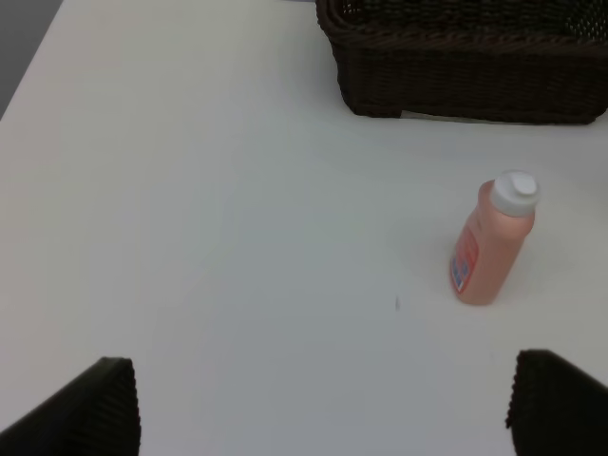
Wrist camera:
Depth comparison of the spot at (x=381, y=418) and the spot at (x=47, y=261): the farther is the spot at (x=47, y=261).
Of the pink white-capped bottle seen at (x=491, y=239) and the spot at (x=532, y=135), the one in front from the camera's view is the pink white-capped bottle seen at (x=491, y=239).
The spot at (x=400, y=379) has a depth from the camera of 37.8 centimeters.
